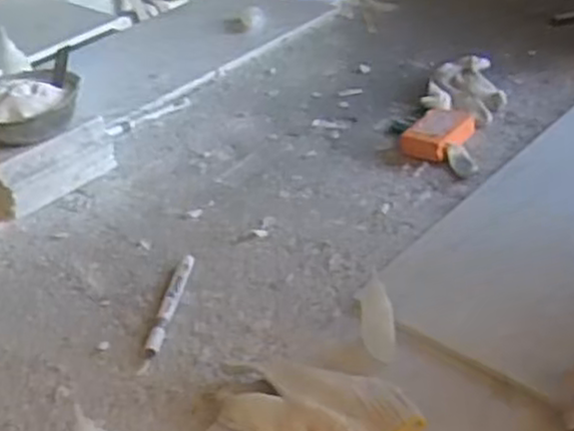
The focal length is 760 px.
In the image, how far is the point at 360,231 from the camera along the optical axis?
2.799 ft

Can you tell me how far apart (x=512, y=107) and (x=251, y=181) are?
0.38 m

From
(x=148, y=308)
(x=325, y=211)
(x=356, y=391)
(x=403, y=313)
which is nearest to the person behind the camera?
(x=356, y=391)

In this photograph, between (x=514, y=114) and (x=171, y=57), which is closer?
(x=514, y=114)

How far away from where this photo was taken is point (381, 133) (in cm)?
101.5

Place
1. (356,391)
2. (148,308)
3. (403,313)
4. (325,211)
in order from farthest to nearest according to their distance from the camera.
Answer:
(325,211), (148,308), (403,313), (356,391)

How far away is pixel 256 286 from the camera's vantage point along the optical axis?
79.8 centimetres

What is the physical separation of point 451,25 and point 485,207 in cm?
53.1

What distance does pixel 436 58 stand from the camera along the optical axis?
3.893ft

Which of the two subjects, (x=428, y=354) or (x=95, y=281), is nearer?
(x=428, y=354)

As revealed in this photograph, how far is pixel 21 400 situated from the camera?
712 millimetres

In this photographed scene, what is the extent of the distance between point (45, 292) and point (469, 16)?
0.84 meters

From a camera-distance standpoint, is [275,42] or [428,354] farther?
[275,42]

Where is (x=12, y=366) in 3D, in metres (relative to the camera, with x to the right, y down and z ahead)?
(-0.267, 0.147, 0.748)

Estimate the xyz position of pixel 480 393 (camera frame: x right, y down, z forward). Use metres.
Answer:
(0.163, 0.150, 0.636)

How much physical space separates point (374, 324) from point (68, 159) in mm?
481

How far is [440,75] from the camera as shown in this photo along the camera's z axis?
1072mm

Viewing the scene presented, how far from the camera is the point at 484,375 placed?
647mm

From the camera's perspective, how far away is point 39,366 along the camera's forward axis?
74.2 cm

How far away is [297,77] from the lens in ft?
3.86

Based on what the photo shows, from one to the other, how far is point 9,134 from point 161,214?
0.659 feet

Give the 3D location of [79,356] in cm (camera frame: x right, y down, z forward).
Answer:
(-20.2, 13.7, 74.7)

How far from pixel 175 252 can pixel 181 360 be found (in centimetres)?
16.8
